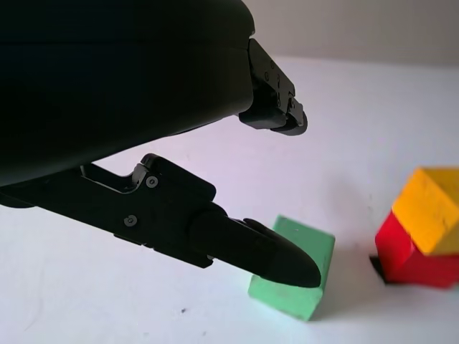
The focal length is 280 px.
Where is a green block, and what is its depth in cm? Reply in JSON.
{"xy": [297, 301], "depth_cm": 18.8}
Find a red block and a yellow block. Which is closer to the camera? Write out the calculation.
Red block: at (405, 265), depth ≈ 21.8 cm
Yellow block: at (426, 207), depth ≈ 19.5 cm
Comparison: 19.5 < 21.8
Answer: yellow block
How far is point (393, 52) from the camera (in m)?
0.530
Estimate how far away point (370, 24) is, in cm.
50.0
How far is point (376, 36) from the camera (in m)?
0.513
